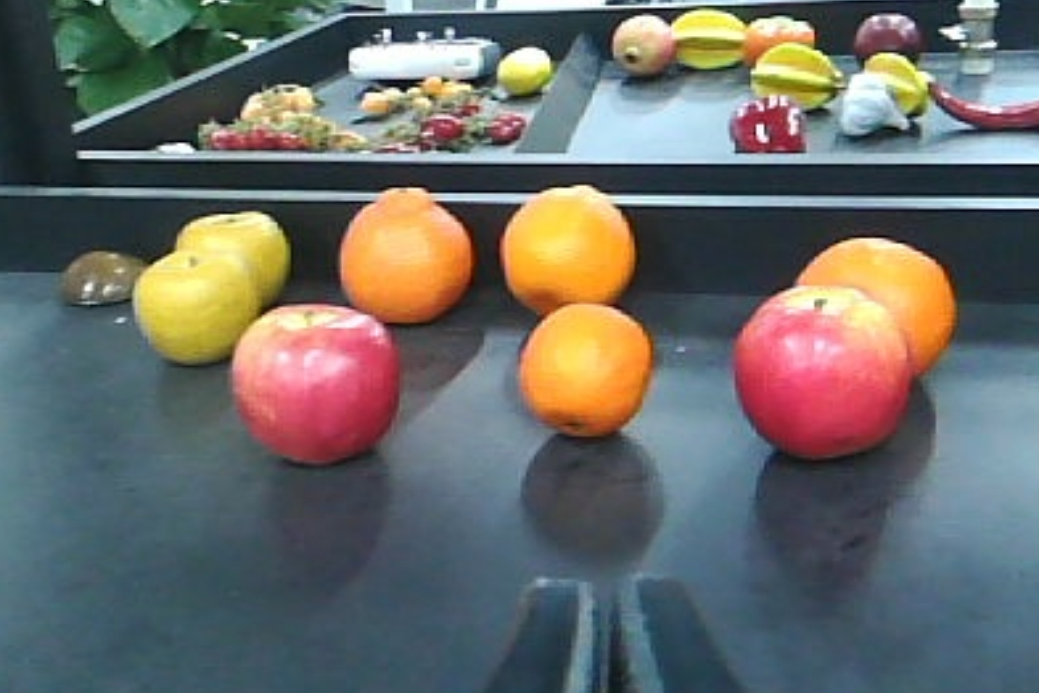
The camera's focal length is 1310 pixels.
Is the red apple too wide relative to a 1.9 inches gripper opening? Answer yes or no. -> yes
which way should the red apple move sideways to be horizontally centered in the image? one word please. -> right
